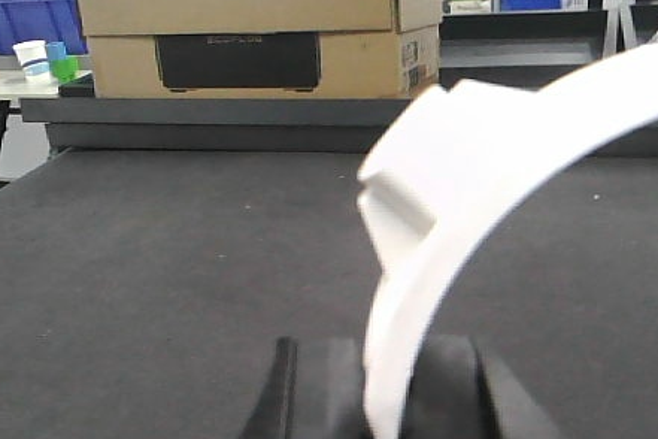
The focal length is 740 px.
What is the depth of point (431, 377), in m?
0.100
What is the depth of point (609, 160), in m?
0.885
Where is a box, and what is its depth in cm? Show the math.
Pixel: (300, 12)
Endpoints: (84, 24), (440, 6)
Size in the image = sqrt((440 - 84)**2 + (24 - 6)**2) = 356 px
Physical size ~ 49.9 cm
Depth = focal length * physical size / size in the image = 740 * 49.9 / 356 = 103.7 cm
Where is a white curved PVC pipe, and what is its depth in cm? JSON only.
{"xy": [476, 147], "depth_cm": 9.8}
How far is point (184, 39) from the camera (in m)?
1.007
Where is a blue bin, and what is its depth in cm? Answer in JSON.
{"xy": [35, 6], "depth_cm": 164.3}
